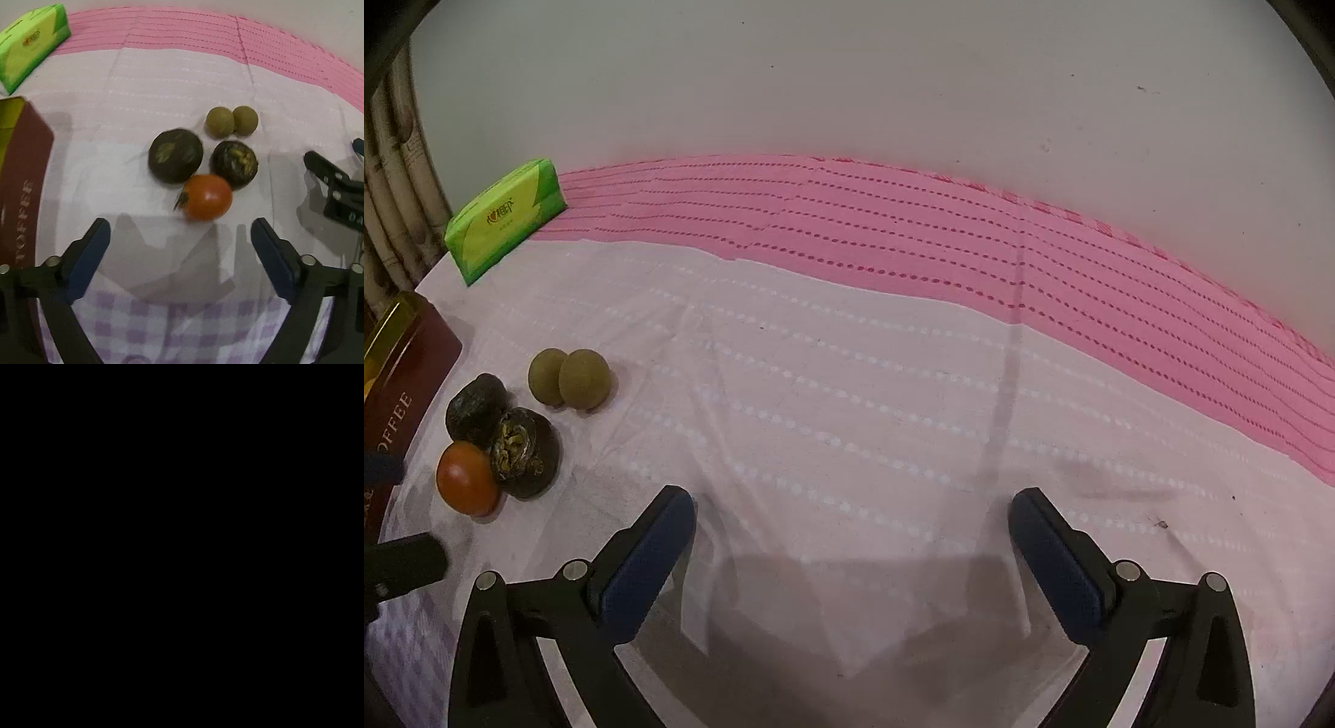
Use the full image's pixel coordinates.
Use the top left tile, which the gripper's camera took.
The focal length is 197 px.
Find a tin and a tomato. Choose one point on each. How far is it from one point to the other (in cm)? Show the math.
Tin: pixel (23, 192), depth ≈ 10.8 cm
Tomato: pixel (207, 197), depth ≈ 11.7 cm
Difference across the image ≈ 13.0 cm
Depth difference = 11.7 − 10.8 = 0.9 cm
Straight-line distance = √(difference across the image² + depth difference²) = √(13.0² + 0.9²) = 13.0 cm
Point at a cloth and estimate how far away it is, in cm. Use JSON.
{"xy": [150, 84], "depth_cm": 18.2}
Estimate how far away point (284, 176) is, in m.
0.156
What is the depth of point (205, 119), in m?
0.171
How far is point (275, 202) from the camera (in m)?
0.146
